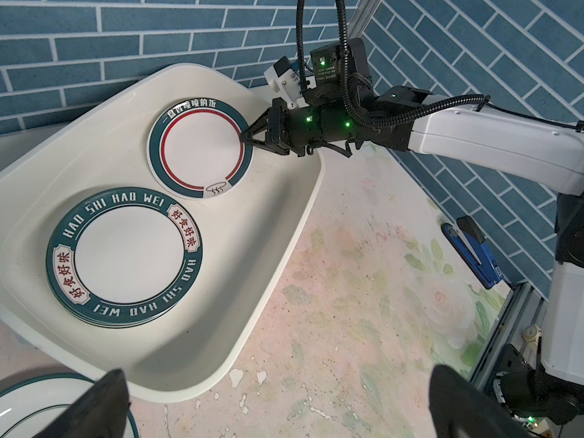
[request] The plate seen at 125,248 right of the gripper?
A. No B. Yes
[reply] A.
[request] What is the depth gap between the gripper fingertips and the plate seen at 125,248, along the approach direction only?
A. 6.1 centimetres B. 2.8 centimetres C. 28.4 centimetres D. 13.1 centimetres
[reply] C.
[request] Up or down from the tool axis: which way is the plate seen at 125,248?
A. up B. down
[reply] B.
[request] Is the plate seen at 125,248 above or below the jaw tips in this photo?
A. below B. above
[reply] B.
